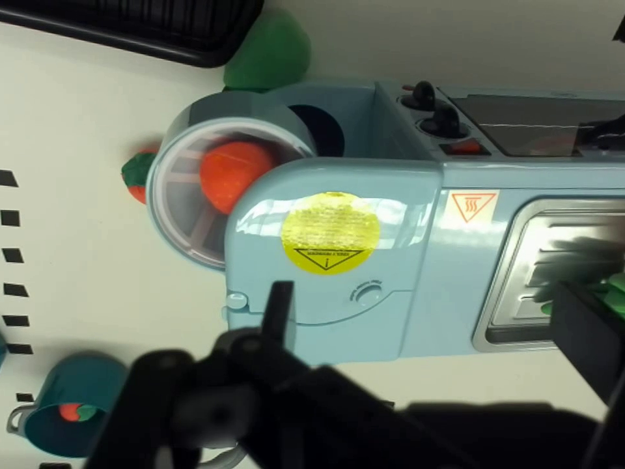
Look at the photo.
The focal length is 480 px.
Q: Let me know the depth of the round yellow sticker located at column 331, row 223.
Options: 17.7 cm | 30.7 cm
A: 30.7 cm
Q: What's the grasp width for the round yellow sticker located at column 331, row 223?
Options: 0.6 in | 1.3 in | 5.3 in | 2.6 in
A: 2.6 in
